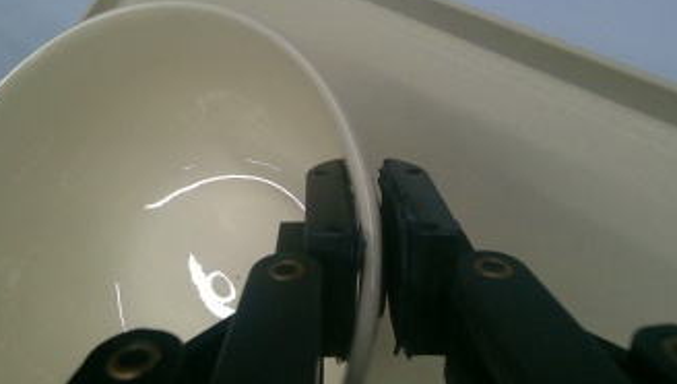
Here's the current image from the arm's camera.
- depth of the surface at (566, 133): 16 centimetres
- the surface at (461, 91)-the bowl near (95, 209) closer to camera: the bowl near (95, 209)
- the surface at (192, 302) depth (from camera): 14 centimetres
- depth reading for the surface at (467, 166): 17 centimetres
- depth at the surface at (372, 9): 20 centimetres
- nearer of the surface at (44, 190) and the surface at (492, 248): the surface at (44, 190)
